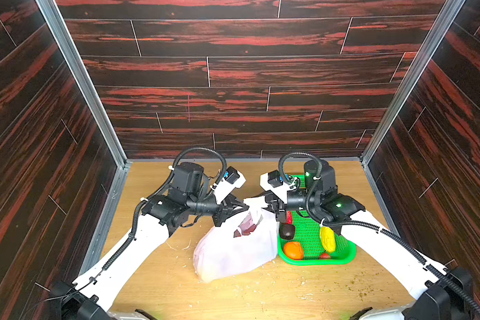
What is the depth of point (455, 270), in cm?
42.7
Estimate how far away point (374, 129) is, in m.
1.125
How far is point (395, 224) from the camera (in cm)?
105.2
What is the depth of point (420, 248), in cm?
90.2
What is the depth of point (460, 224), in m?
0.736
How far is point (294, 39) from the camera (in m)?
0.815
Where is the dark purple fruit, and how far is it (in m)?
(286, 232), 0.926 m
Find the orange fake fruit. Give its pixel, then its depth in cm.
(293, 250), 86.7 cm
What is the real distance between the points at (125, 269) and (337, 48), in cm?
89.1
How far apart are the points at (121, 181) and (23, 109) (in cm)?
53.3
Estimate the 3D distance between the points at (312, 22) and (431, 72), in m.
0.442
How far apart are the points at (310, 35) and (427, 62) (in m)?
0.422
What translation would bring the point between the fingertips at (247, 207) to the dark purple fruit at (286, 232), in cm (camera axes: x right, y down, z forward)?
15.7, 11.0, 22.4
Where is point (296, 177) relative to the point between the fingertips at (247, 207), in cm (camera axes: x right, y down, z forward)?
10.8, -8.0, -9.9
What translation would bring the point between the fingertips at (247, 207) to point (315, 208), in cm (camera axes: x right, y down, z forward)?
15.2, -0.7, -10.7
